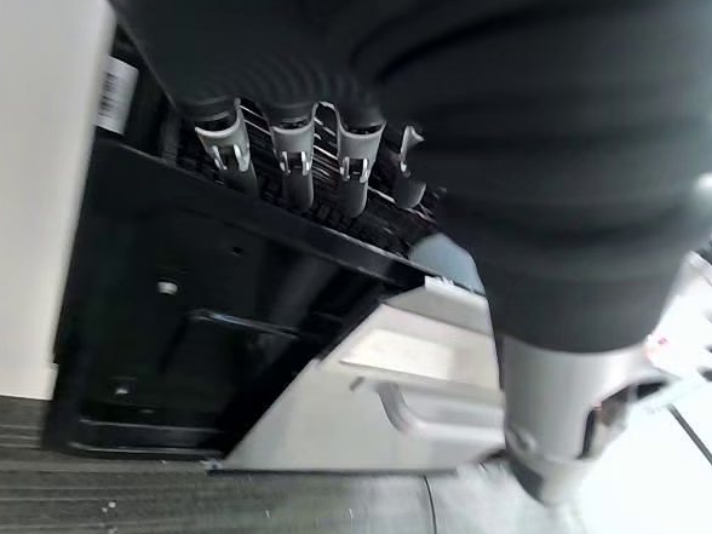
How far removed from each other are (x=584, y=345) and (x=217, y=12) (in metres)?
0.081

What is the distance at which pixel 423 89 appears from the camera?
0.057 m

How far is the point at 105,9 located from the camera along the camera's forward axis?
0.265 m

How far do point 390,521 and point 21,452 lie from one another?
2.133 feet

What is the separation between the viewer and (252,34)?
2.59 inches

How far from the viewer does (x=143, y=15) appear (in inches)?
2.60

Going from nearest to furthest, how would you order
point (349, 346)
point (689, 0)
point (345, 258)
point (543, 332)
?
point (689, 0) < point (543, 332) < point (345, 258) < point (349, 346)

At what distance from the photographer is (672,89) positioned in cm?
4.1

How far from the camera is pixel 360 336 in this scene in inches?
8.30

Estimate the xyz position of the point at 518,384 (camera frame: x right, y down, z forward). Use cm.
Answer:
(3.4, 2.4, 7.6)

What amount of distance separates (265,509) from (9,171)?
0.612m

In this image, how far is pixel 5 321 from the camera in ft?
1.416

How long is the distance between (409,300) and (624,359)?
0.135m

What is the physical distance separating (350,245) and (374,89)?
4.45 inches

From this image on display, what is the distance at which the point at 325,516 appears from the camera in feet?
2.246

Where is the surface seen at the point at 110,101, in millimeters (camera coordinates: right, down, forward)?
(-192, -130, 304)

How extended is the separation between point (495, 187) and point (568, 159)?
0.034 ft

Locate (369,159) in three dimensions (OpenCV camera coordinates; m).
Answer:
(0.005, -0.041, 0.147)

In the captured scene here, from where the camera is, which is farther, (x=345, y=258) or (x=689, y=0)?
(x=345, y=258)

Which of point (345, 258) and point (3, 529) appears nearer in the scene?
point (345, 258)

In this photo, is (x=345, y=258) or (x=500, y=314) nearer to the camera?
(x=500, y=314)

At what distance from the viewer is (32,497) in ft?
1.589

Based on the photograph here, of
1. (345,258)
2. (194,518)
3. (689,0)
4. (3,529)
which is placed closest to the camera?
(689,0)
